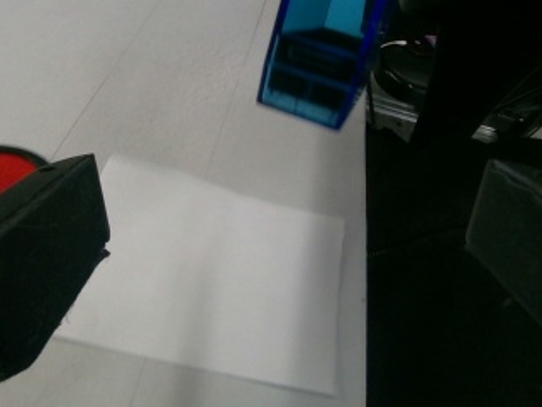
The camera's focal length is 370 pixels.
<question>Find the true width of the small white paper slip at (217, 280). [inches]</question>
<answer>5.0 inches</answer>
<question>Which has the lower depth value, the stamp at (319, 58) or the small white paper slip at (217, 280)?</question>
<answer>The stamp</answer>
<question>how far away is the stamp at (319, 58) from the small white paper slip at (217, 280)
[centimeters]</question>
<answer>12.6 centimeters</answer>
